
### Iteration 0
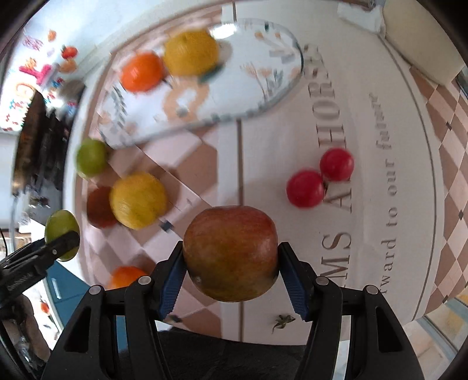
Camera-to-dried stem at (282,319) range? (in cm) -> 14.7 cm.
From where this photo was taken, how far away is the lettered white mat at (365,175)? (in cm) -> 13.1 cm.
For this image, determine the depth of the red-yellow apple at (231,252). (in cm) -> 8.5 cm.
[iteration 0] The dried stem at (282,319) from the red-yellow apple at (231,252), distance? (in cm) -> 12.5 cm.

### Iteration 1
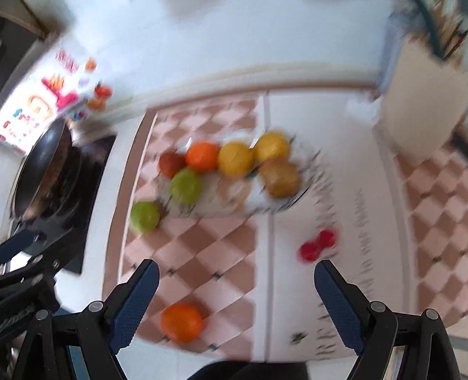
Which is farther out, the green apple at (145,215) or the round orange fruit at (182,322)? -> The green apple.
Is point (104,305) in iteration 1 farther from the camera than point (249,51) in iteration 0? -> No.
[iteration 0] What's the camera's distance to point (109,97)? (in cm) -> 20.1 cm.
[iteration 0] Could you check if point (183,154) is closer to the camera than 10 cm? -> No.
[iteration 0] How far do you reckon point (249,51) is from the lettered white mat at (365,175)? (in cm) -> 18.2 cm.
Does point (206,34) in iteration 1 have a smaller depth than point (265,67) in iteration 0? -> No.
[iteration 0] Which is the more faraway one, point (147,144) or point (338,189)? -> Point (147,144).
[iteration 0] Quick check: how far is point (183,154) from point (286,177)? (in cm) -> 10.7 cm.
